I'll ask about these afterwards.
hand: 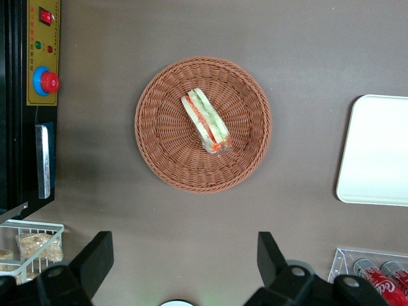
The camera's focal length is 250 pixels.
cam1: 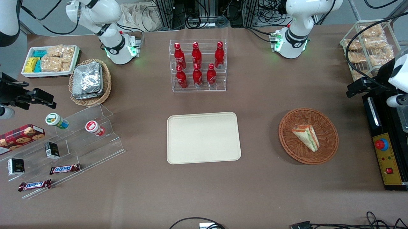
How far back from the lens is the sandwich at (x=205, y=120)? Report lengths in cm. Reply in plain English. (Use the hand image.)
The depth is 49.1 centimeters.
